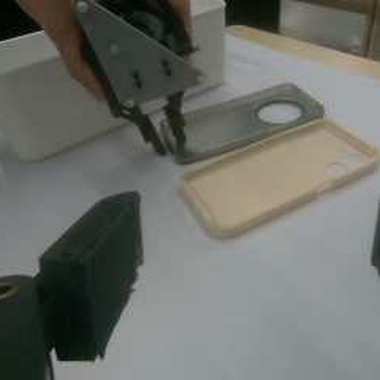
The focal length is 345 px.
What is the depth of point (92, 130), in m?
0.368
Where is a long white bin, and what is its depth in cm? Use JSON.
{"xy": [26, 95], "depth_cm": 31.1}
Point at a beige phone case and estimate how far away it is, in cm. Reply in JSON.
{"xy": [279, 170], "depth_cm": 31.1}
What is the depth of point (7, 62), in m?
0.362
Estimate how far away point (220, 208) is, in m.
0.281
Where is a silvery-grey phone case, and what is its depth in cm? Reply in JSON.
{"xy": [241, 122], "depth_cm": 37.6}
